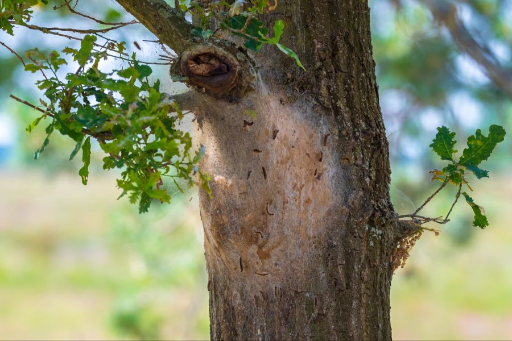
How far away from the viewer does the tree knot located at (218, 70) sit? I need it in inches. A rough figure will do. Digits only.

50

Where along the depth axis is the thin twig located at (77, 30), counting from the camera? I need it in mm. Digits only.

1416

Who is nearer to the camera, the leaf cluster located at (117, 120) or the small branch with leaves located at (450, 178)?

leaf cluster

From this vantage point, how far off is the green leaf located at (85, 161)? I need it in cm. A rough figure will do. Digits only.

133

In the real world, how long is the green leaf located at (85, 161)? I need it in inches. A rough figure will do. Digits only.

3

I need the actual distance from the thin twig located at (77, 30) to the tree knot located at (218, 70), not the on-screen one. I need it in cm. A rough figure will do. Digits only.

31

